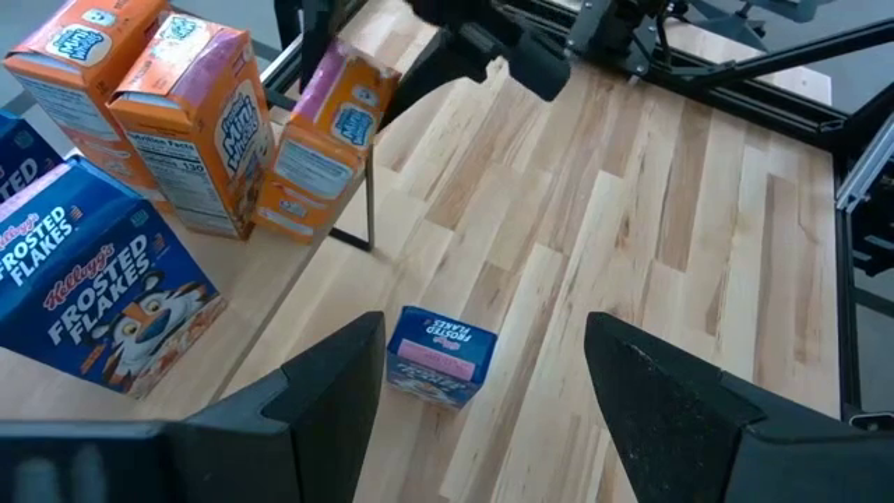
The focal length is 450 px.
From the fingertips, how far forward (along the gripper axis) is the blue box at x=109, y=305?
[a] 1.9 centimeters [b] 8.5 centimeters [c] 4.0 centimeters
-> b
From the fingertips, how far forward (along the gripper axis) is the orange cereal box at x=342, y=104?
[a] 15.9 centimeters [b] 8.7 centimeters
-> a
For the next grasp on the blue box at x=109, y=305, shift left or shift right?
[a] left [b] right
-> a
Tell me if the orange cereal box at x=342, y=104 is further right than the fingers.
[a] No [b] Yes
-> a
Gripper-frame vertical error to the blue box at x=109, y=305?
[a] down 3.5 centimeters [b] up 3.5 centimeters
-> a
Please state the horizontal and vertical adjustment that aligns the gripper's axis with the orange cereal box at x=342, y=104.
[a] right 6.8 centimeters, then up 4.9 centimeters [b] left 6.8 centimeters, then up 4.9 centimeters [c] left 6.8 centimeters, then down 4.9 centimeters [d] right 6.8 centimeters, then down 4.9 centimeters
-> b
